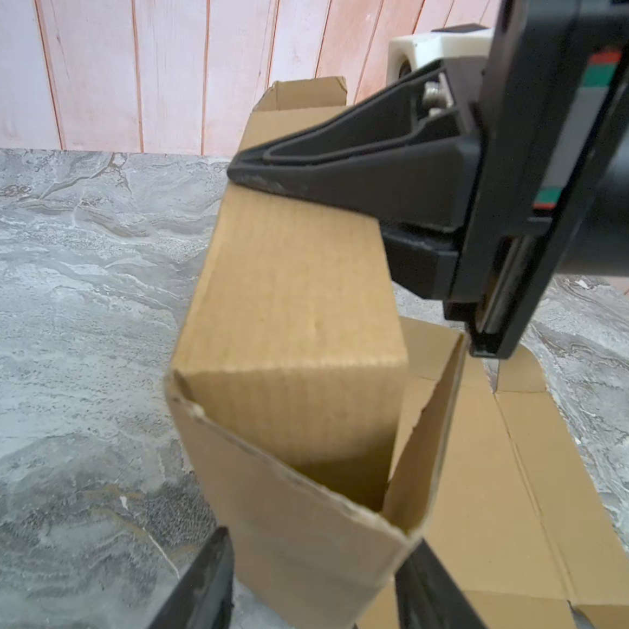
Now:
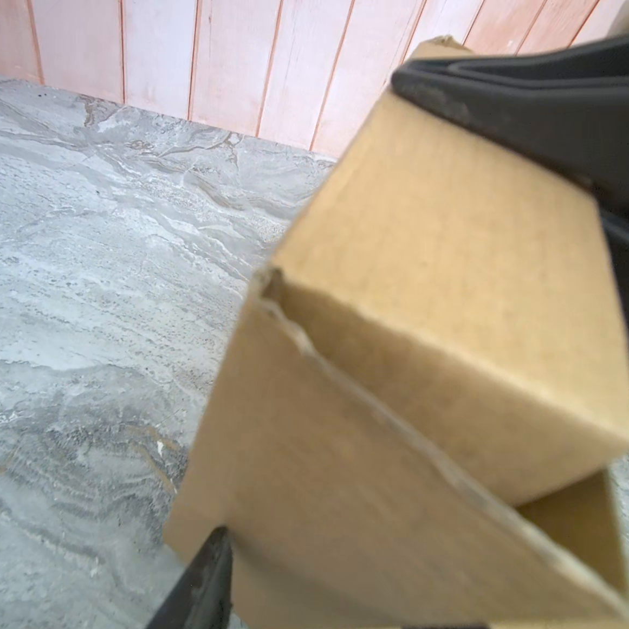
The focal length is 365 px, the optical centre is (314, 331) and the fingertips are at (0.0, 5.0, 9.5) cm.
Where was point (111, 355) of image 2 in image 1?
[47, 426]
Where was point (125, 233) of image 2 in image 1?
[25, 294]
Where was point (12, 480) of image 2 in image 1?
out of view
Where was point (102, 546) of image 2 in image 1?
[91, 616]
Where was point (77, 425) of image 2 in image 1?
[30, 509]
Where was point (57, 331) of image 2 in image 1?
out of view
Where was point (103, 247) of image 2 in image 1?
[5, 315]
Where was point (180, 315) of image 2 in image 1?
[110, 364]
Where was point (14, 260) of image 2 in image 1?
out of view
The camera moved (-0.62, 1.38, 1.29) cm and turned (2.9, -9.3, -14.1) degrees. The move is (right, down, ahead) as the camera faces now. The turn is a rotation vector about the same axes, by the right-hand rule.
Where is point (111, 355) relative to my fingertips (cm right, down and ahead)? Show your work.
Same point in image 1: (47, 426)
Lens distortion: small, but non-square pixels can throw off triangulation
Depth: about 20.8 cm
Right of the camera: about -11.5 cm
Down from the camera: about 1.2 cm
From the fingertips = (right, down, depth) - fingertips = (-11.5, 1.2, 20.8) - (0.0, 5.0, 9.5) = (-11.5, -3.8, 11.3) cm
Between the fingers? no
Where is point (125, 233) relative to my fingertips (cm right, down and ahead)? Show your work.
Same point in image 1: (25, 294)
Lens distortion: small, but non-square pixels can throw off triangulation
Depth: about 26.6 cm
Right of the camera: about -13.7 cm
Down from the camera: about -6.7 cm
From the fingertips = (right, down, depth) - fingertips = (-13.7, -6.7, 26.6) - (0.0, 5.0, 9.5) = (-13.7, -11.7, 17.1) cm
Between the fingers? no
